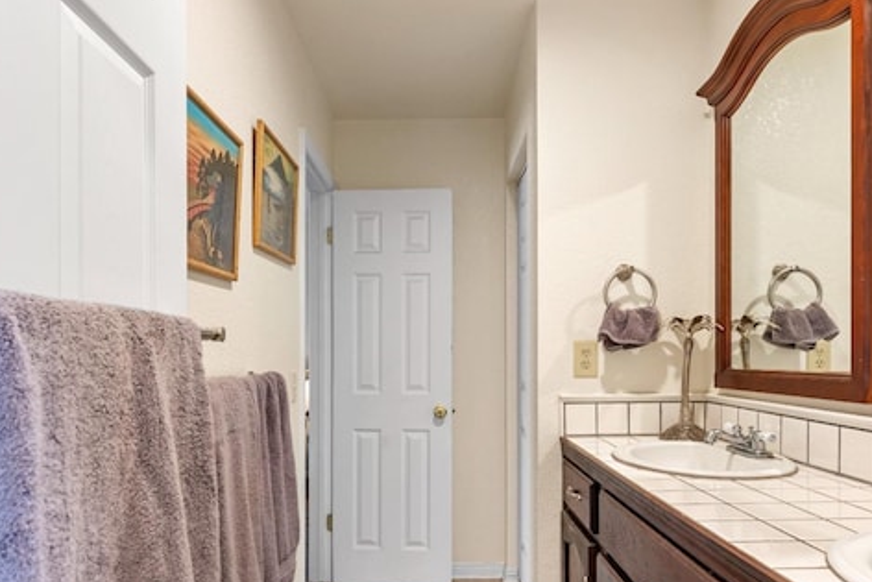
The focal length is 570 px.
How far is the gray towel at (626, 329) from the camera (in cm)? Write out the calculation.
Edge pixels: (599, 326), (661, 326)
True span ≈ 21.5 cm
Span in pixels = 661 - 599 = 62 px
Distance = focal length · true span / span in pixels = 570 · 21.5 / 62 = 197.7 cm
